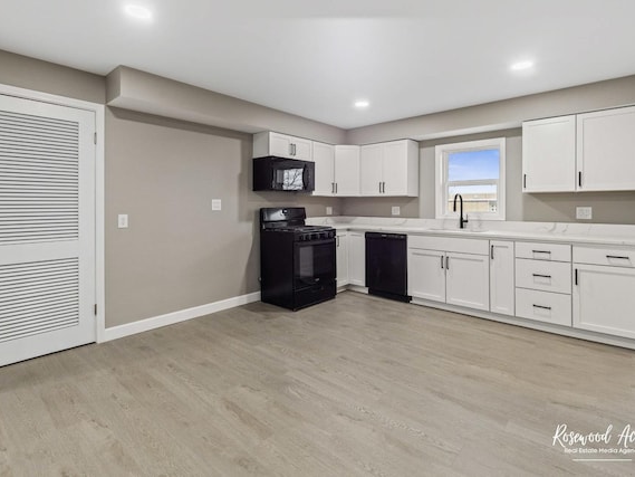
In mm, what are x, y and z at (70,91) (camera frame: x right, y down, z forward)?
(-2107, -1258, 3098)

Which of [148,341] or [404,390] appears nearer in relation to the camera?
[404,390]

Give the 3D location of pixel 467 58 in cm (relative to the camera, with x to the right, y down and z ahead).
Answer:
(122, -147, 295)

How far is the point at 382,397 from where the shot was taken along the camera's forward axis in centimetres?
235

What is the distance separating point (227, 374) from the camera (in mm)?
2669

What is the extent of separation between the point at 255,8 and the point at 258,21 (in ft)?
0.53

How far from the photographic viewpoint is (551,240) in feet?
11.4

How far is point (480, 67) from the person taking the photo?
312 cm

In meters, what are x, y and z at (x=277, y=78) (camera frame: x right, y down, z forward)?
(-0.38, -1.50, 3.40)

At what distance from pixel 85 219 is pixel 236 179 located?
5.53 feet

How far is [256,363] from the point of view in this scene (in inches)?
112

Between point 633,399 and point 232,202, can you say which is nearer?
point 633,399

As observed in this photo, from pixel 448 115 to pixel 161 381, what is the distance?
4.15m

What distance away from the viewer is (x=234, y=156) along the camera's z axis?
14.4ft

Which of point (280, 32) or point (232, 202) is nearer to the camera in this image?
point (280, 32)

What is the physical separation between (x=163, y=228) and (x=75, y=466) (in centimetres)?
238

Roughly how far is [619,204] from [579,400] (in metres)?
2.27

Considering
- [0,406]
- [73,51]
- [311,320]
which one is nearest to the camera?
[0,406]

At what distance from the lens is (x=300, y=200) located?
206 inches

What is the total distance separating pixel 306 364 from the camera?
284 cm

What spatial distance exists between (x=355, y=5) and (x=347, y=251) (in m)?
3.45

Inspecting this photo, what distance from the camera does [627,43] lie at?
8.76 feet

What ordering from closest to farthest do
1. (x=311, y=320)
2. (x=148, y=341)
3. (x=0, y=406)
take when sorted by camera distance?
(x=0, y=406)
(x=148, y=341)
(x=311, y=320)
